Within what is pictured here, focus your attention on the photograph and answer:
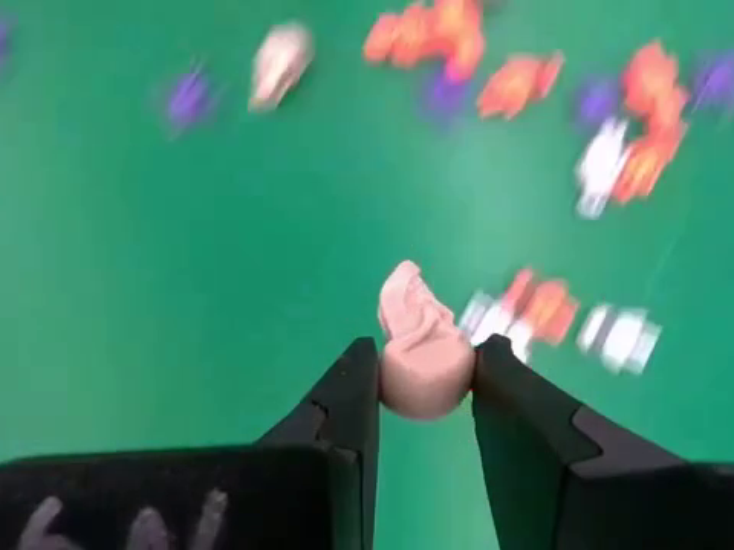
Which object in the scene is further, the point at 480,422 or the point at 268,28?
the point at 268,28

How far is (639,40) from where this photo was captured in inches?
9.47

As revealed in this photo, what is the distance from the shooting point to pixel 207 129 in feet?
0.849

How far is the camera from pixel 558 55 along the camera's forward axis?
9.59 inches

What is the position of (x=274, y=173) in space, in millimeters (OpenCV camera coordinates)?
(-47, -52, 256)

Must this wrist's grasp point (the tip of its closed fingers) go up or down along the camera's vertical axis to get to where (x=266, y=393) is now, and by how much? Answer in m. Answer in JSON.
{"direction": "down", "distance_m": 0.042}

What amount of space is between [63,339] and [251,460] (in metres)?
0.278

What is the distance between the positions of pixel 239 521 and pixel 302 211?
225mm

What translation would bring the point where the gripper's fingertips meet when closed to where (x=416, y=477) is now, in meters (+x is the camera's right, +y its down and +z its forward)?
(0.010, 0.084, 0.141)

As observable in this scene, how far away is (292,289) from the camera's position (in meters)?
0.256

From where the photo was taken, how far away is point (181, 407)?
262 millimetres

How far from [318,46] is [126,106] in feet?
0.347

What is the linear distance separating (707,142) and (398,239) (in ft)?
0.534

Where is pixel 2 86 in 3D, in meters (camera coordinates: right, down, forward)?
(-0.193, -0.100, 0.269)

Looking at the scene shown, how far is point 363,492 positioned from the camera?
7.1cm

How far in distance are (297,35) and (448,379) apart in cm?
22.1

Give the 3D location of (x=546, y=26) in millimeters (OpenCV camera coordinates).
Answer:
(91, -125, 244)

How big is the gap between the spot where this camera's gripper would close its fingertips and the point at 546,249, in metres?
0.159

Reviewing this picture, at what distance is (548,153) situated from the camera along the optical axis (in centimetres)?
24.5

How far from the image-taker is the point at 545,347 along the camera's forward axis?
24.5 cm

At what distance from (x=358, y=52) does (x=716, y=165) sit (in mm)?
190

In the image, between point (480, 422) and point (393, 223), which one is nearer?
point (480, 422)

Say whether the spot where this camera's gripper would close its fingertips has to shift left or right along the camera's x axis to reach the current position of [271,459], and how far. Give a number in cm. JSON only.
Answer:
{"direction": "left", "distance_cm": 2.3}

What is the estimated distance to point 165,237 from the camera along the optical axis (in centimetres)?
26.1
